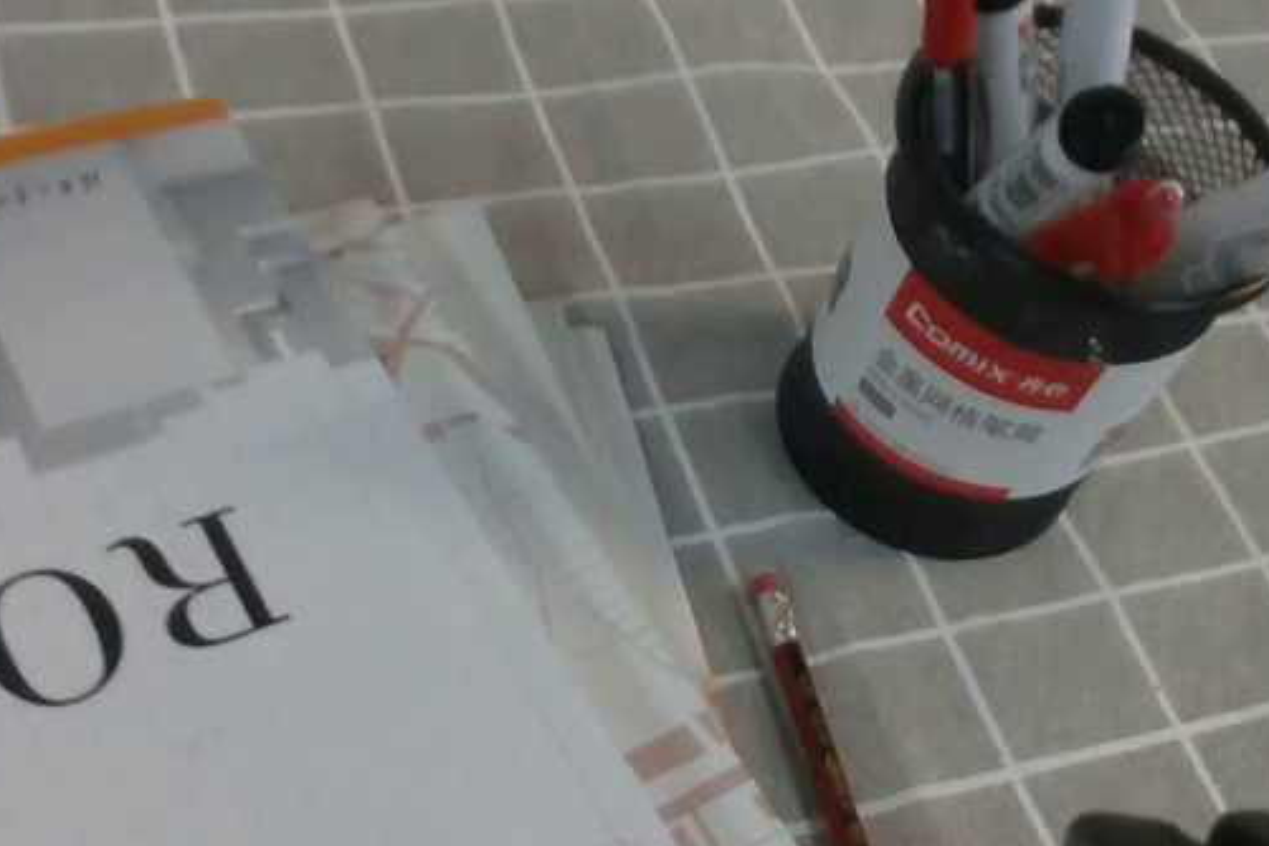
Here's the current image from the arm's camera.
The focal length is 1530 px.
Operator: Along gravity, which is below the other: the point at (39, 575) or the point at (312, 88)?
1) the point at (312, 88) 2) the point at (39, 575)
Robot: 1
